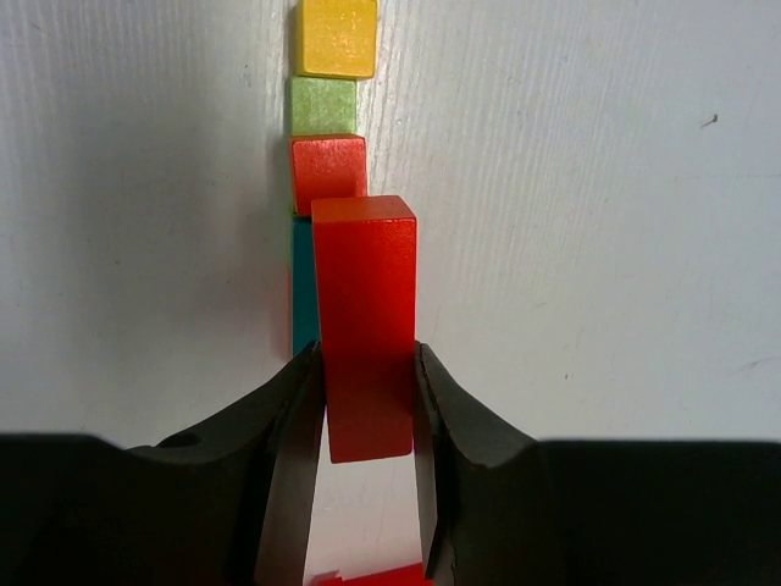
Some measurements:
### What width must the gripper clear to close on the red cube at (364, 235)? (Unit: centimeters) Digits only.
2.5

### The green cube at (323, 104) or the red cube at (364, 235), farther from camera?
green cube

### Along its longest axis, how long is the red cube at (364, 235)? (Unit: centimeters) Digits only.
7.7

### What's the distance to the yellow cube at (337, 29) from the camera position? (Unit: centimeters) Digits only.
15.8

